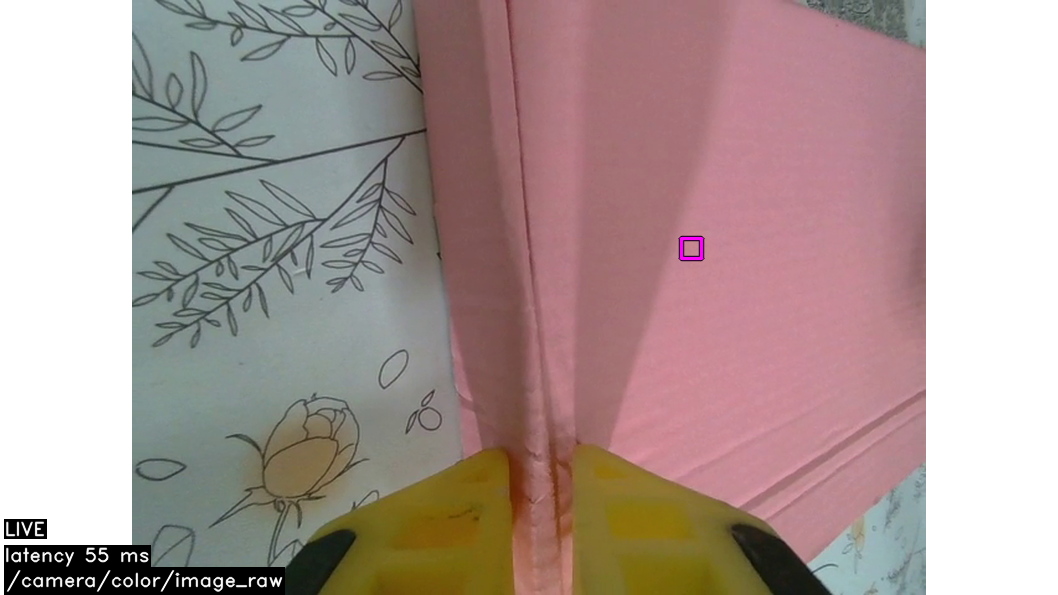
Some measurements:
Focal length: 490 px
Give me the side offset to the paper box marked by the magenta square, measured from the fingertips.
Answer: 4.5 cm to the right, approximately.
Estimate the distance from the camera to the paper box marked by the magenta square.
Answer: Roughly 14.4 cm from the viewpoint.
